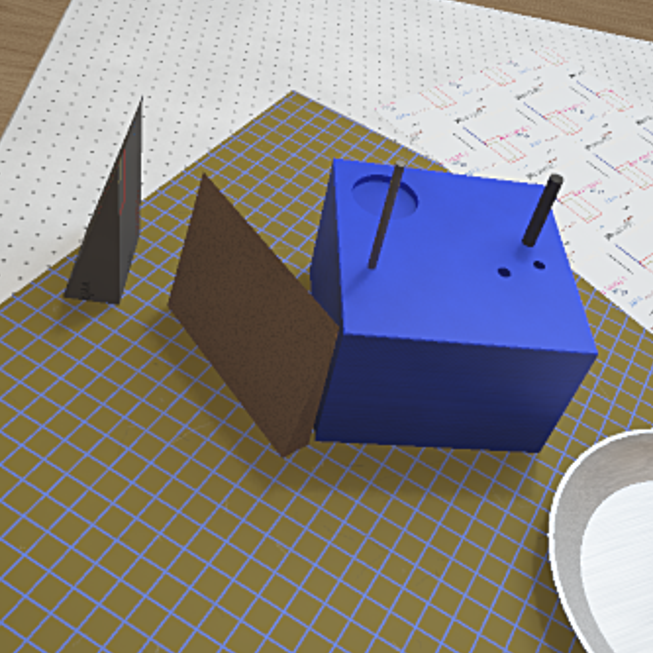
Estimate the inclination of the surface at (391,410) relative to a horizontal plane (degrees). 90°.
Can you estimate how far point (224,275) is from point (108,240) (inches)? 2.3 inches.
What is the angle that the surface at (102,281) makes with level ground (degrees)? 90°.
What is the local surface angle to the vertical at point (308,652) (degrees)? 90°.
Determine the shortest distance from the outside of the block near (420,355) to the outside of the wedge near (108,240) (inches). 3.7 inches.
